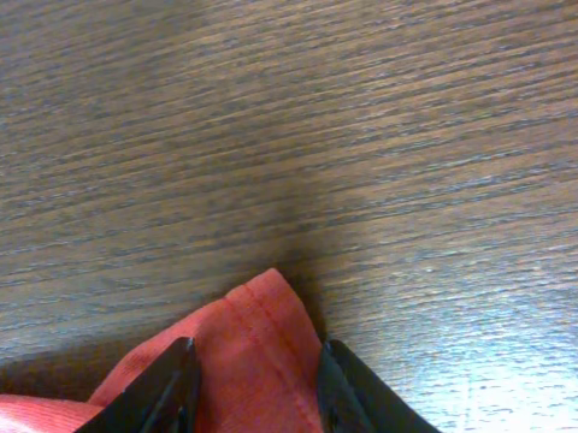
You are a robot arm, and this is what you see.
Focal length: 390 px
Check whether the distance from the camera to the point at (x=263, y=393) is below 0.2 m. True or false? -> True.
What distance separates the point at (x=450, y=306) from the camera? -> Approximately 0.100 m.
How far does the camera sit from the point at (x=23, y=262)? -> Approximately 0.109 m.
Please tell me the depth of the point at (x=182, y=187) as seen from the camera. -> Approximately 0.105 m.
